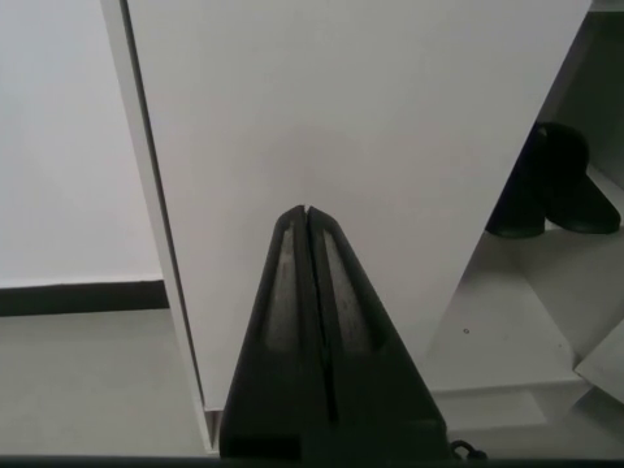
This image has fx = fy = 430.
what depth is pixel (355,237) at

From the lens, pixel (355,237) is about 353 millimetres away.

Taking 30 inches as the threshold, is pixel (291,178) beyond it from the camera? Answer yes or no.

No.

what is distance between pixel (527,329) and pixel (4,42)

In the real scene, pixel (527,329) and pixel (4,42) are separated by 840 millimetres, point to point.

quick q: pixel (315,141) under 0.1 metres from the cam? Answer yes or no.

No.

